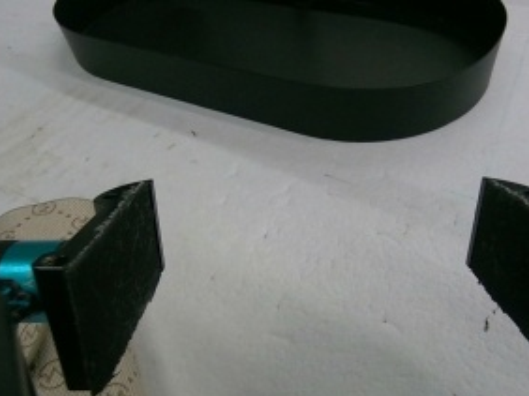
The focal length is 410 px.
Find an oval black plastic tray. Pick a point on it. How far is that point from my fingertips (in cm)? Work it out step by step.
Where the fingertips would meet: pixel (314, 248), depth ≈ 11.2 cm
Oval black plastic tray: pixel (340, 70), depth ≈ 24.6 cm
Ahead = object depth - fingertip depth = 24.6 - 11.2 = 13.4 cm
Right of the fingertips ≈ 2.6 cm
Down from the fingertips ≈ -10.0 cm
Distance = sqrt(ahead^2 + right^2 + down^2) = sqrt(13.4^2 + 2.6^2 + (-10.0)^2) = 16.9 cm
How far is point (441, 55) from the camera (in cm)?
24.7
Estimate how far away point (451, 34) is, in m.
0.26
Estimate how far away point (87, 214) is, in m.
0.16
